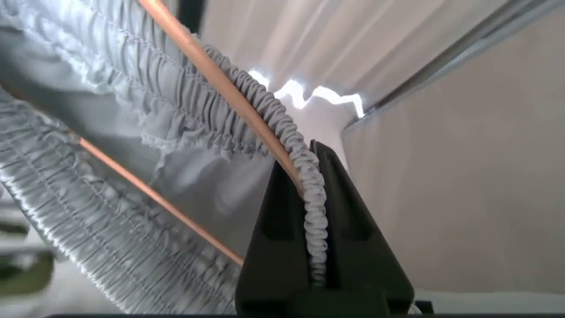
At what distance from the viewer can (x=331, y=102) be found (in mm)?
1493

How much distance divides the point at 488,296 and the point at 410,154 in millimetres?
553

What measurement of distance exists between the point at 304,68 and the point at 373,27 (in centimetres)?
32.7

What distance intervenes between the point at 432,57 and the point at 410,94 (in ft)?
0.528

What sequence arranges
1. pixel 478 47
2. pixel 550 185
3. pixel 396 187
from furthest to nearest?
pixel 396 187 → pixel 478 47 → pixel 550 185

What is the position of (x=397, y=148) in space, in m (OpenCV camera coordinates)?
(0.520, -0.042, 1.242)

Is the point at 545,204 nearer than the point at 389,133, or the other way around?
the point at 545,204

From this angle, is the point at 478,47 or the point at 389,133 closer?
the point at 478,47

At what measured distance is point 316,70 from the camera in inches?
49.39

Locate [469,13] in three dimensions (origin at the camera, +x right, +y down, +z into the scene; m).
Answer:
(0.664, -0.503, 0.977)

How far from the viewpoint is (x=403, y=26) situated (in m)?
1.025

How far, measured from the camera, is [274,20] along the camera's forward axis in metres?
1.009

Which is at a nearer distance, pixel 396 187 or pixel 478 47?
pixel 478 47

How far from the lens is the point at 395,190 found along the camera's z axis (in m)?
1.229

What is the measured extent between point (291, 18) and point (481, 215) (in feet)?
3.017

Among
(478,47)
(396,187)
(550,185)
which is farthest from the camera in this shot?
(396,187)

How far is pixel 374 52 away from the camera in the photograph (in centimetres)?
114.2

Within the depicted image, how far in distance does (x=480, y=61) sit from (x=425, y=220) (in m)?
0.596

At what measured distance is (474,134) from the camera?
95.0 cm

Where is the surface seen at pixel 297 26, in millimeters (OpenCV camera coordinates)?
(71, -477, 1033)

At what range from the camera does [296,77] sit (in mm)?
1309

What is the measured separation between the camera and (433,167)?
1084 mm

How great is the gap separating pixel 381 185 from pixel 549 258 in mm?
615
